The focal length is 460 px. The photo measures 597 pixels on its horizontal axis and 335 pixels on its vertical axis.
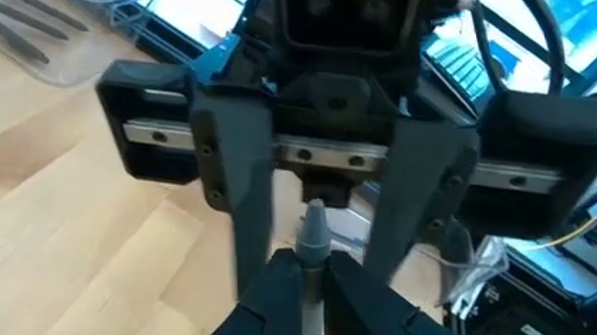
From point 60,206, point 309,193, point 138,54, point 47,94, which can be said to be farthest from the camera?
point 138,54

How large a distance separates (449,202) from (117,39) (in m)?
0.520

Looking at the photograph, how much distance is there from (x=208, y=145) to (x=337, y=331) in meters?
0.098

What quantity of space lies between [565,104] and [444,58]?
2.932ft

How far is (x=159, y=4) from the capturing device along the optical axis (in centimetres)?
67.2

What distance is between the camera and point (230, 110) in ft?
0.529

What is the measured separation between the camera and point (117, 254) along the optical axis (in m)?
0.356

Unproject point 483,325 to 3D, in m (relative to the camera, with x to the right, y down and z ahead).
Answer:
(0.266, 0.229, 0.660)

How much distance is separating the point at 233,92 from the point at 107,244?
240 mm

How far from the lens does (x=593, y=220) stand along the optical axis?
2984mm

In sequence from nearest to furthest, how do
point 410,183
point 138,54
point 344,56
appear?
point 410,183 → point 344,56 → point 138,54

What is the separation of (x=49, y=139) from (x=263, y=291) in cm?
39.3

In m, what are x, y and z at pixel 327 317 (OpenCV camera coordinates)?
(0.006, 0.030, 0.091)

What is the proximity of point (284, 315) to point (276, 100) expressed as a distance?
4.61 inches

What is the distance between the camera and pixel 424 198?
0.494ft

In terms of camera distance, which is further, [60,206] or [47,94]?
[47,94]

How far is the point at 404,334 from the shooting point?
0.216 ft

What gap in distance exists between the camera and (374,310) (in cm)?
7.4

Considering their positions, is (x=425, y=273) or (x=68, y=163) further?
(x=425, y=273)

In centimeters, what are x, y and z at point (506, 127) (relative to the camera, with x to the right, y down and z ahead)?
(7.0, -1.3, 16.0)

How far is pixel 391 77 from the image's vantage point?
0.579 feet

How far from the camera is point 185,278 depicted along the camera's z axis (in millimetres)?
374

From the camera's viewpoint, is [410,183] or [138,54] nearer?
[410,183]
